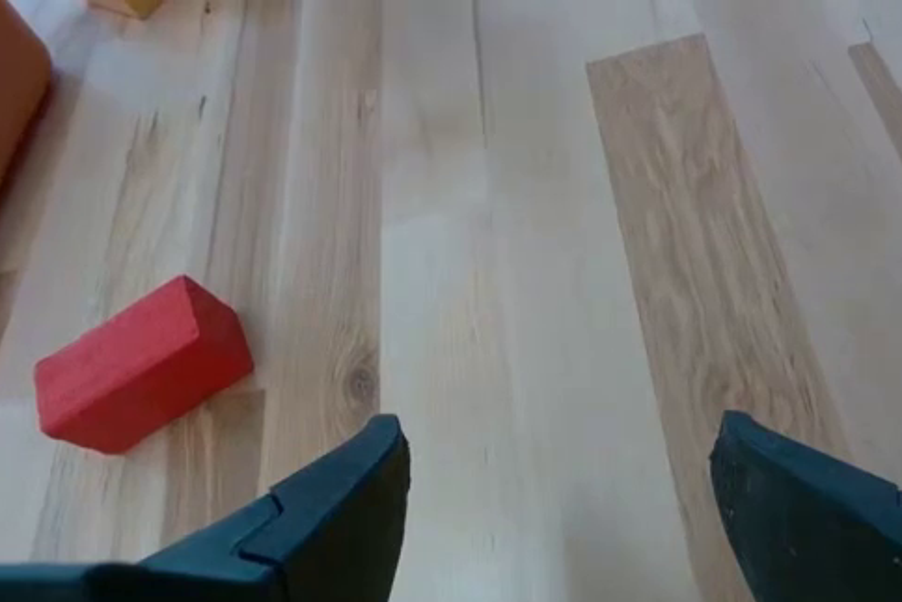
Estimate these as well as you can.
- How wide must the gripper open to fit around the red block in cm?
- 4 cm.
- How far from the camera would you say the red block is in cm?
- 20 cm.
